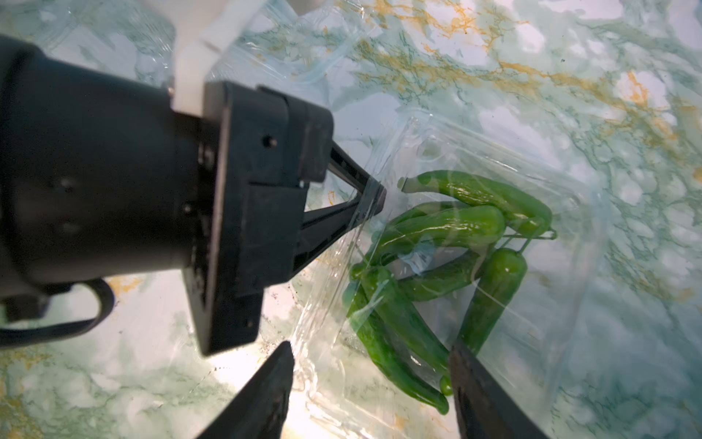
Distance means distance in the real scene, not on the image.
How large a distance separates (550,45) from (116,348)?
0.463m

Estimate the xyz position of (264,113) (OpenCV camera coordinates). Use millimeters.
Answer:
(-25, -24, 61)

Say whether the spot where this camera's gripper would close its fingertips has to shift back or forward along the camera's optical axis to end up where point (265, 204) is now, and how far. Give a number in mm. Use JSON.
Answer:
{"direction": "back", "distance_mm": 28}

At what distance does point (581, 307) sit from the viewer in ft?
0.660

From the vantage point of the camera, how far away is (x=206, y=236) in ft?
0.225

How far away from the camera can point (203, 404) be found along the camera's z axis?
0.589 feet

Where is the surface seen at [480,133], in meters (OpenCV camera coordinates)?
(0.109, -0.071, 0.230)

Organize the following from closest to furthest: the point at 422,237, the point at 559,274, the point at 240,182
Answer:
the point at 240,182 → the point at 422,237 → the point at 559,274

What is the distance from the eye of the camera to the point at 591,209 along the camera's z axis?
21.8 centimetres

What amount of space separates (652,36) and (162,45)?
50.6cm

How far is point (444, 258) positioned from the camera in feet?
0.615

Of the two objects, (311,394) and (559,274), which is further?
(559,274)

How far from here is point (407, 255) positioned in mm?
183

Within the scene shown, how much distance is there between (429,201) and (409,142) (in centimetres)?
5.9

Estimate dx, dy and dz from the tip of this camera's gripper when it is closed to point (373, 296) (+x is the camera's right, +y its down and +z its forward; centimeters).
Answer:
(0.6, 0.1, 7.1)

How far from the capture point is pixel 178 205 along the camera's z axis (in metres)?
0.073

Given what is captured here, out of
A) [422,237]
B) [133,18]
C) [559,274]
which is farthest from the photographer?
[133,18]

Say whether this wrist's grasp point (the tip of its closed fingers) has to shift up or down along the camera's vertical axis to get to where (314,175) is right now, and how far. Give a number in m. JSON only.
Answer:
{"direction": "up", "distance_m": 0.062}

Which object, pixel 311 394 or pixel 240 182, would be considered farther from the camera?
pixel 311 394

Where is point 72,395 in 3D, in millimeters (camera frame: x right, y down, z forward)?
(-212, 122, 178)

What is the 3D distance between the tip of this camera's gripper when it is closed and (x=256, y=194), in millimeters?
70

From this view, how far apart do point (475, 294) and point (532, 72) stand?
0.709ft

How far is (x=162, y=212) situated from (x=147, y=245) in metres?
0.011

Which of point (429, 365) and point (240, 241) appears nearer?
point (240, 241)

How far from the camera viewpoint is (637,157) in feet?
0.754

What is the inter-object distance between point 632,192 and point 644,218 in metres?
0.024

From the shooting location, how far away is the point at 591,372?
0.628ft
